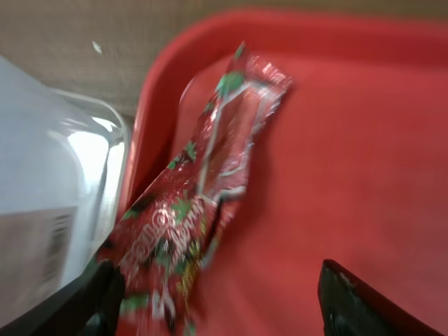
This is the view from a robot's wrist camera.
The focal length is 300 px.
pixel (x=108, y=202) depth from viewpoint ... 15.3 cm.
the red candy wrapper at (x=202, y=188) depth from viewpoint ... 13.7 cm.
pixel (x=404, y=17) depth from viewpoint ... 15.8 cm.
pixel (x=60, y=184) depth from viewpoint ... 16.4 cm.
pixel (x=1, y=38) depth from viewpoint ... 18.4 cm.
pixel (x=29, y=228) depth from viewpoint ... 16.2 cm.
